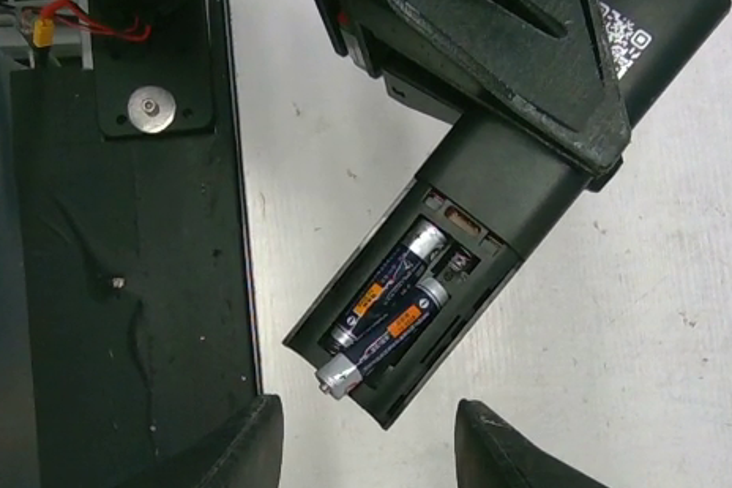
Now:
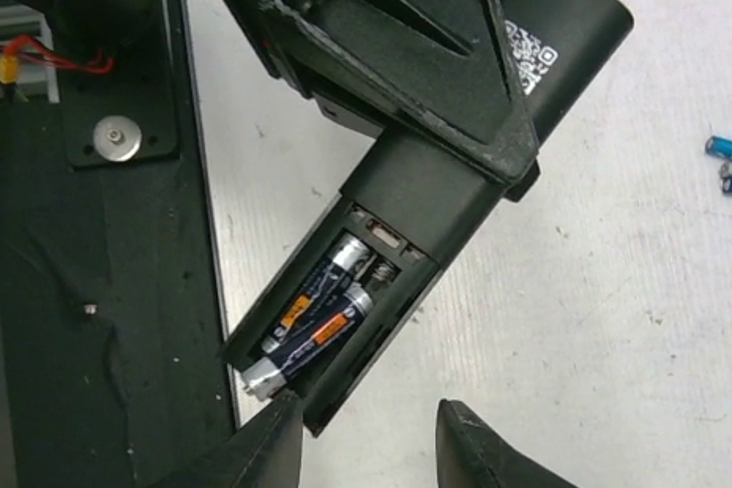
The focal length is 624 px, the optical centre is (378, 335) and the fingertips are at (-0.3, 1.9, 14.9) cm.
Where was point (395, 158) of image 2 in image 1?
[475, 143]
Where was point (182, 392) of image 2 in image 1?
[207, 371]
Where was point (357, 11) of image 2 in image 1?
out of view
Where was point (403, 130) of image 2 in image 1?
[485, 114]
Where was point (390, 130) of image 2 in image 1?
[470, 113]
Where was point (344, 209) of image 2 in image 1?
[421, 194]
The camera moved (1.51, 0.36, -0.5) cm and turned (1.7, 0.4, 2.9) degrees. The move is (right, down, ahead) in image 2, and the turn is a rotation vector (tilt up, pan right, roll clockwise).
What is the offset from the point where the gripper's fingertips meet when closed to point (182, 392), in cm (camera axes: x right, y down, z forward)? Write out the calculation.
In image 1: (207, 371)
Lens distortion: small
Without the rotation = (207, 371) rotated by (-1.7, -0.4, -2.9) degrees = (204, 398)
Parallax in x = 204 - 182 = 22 px
Pixels from centre = 204 - 378 = -174 px
Depth = (focal length * move right - pixels from centre * move ahead) / parallax = (624 * 1.51 - (-174) * (-0.5)) / 22 = (942.24 - 87) / 22 = 855.24 / 22 = 38.9 cm
Right of the camera = (x - centre x) * depth / focal length = (182 - 378) * 38.9 / 624 = -12.2 cm
Down from the camera = (y - centre y) * depth / focal length = (392 - 335) * 38.9 / 624 = 3.6 cm
From the fingertips = (right, down, depth) - fingertips = (-12.2, 3.6, 38.9) - (-0.3, 1.9, 14.9) = (-11.9, 1.7, 24.0) cm
Between the fingers? no
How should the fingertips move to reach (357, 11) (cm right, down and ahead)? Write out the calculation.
In image 1: out of view, so can't triangulate
Depth ≈ 17.0 cm
Right of the camera = (x - centre x) * depth / focal length = (357 - 378) * 17.0 / 624 = -0.6 cm
Down from the camera = (y - centre y) * depth / focal length = (11 - 335) * 17.0 / 624 = -8.8 cm
From the fingertips = (right, down, depth) - fingertips = (-0.6, -8.8, 17.0) - (-0.3, 1.9, 14.9) = (-0.3, -10.7, 2.1) cm
Between the fingers? no
